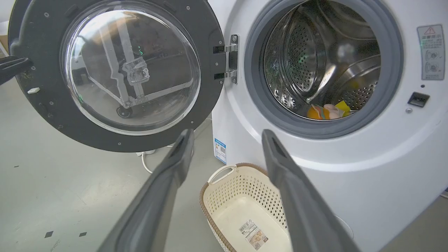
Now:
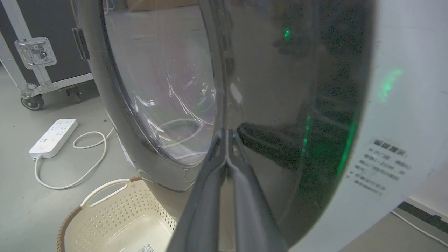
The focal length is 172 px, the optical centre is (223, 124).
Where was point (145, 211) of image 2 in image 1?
[240, 195]
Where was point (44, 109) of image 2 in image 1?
[132, 117]
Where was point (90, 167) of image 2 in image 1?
hidden
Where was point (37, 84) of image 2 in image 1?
[135, 97]
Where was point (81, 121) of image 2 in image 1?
hidden
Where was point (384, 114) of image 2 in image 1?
out of view
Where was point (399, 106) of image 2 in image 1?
out of view
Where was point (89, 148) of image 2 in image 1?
hidden
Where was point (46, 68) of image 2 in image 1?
[141, 84]
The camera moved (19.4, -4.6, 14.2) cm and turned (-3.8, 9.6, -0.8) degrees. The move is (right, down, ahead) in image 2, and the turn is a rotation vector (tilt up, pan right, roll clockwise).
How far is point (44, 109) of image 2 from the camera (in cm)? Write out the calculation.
In image 1: (132, 117)
Lens distortion: too large to triangulate
Depth by eye ≈ 94.4 cm
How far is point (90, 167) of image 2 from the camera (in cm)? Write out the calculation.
In image 1: hidden, so can't triangulate
Depth by eye ≈ 66.0 cm
